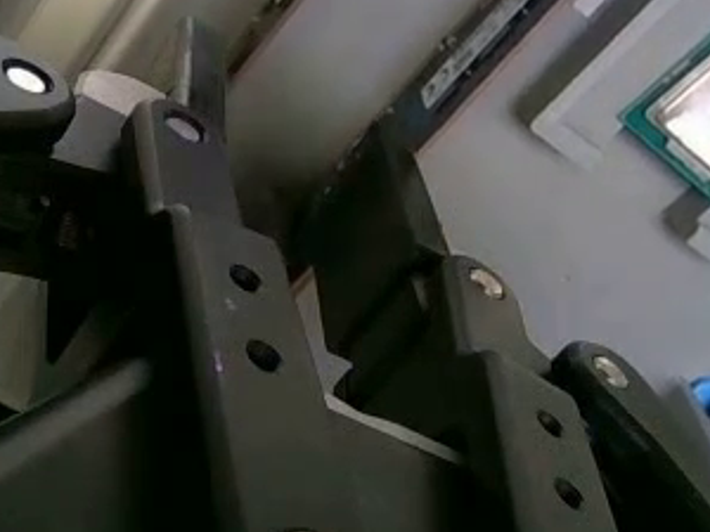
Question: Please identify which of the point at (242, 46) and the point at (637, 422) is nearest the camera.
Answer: The point at (637, 422) is nearer.

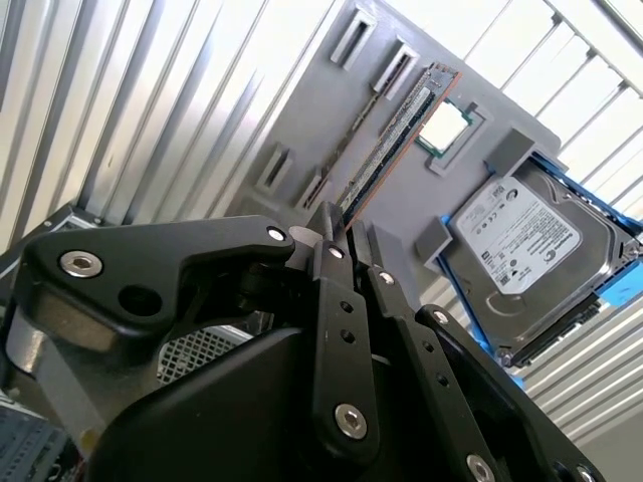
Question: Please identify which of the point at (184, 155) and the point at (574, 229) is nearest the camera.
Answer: The point at (574, 229) is nearer.

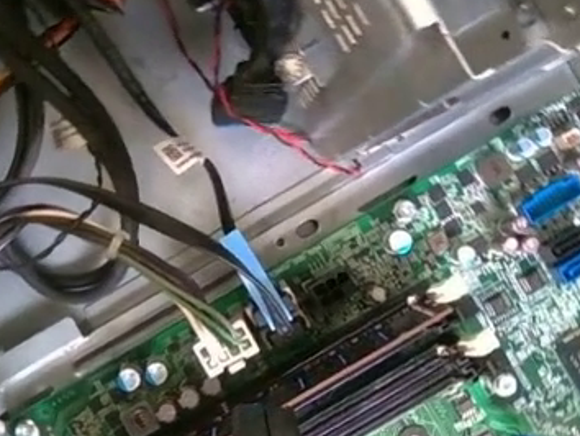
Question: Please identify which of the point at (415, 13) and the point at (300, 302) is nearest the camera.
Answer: The point at (415, 13) is nearer.

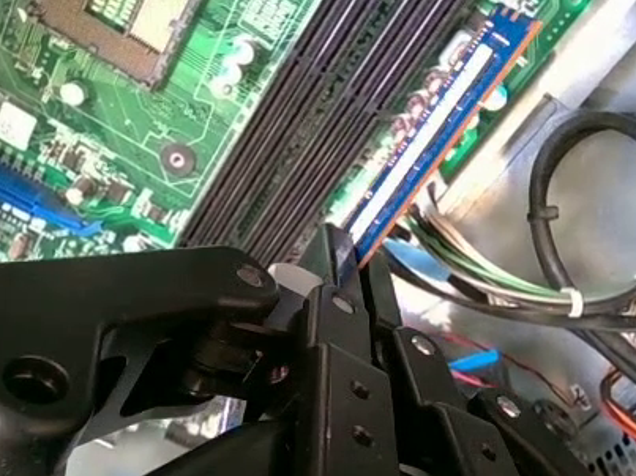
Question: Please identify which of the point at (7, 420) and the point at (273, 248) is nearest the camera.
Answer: The point at (7, 420) is nearer.

